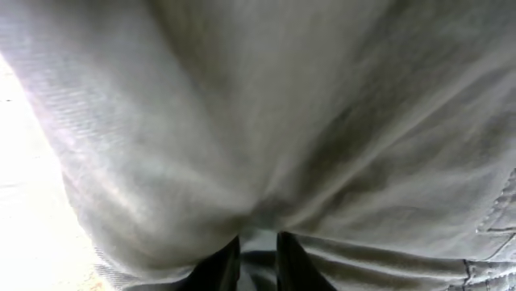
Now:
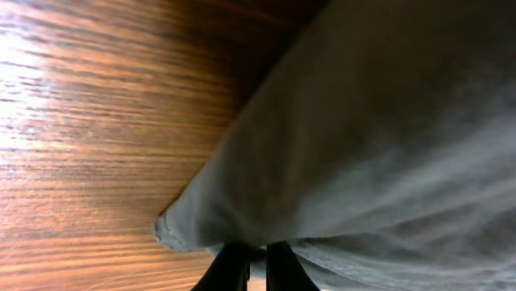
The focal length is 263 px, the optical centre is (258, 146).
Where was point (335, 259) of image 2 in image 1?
out of view
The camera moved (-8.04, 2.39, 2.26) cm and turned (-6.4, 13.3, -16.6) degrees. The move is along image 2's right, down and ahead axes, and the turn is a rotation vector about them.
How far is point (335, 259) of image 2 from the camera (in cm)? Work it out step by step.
Match in image 1: out of view, so can't triangulate
Estimated depth ≈ 14.2 cm
